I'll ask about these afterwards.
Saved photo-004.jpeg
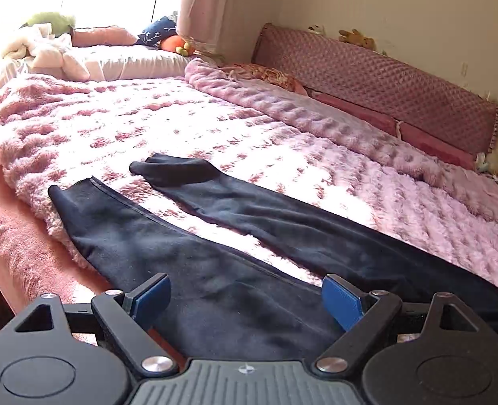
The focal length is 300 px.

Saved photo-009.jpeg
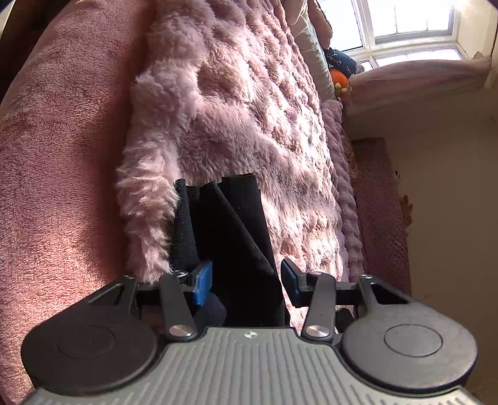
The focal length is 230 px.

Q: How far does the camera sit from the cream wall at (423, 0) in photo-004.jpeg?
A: Somewhere near 1.73 m.
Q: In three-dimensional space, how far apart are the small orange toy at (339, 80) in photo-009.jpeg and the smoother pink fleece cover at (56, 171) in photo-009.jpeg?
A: About 1.75 m apart.
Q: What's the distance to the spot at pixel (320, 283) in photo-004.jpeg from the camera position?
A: It's about 0.39 m away.
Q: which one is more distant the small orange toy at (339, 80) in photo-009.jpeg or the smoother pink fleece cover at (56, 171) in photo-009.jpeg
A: The small orange toy is the more distant one.
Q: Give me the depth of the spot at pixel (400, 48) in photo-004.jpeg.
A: About 2.01 m from the camera.
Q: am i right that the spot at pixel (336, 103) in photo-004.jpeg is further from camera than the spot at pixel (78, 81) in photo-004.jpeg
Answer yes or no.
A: yes
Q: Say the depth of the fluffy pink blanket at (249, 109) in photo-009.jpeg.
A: Depth: 0.24 m.
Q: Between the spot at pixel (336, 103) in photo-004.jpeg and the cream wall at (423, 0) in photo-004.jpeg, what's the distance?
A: About 1.34 m, straight-line.
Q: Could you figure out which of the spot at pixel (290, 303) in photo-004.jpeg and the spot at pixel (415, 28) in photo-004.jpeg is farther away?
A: That would be the spot at pixel (415, 28) in photo-004.jpeg.
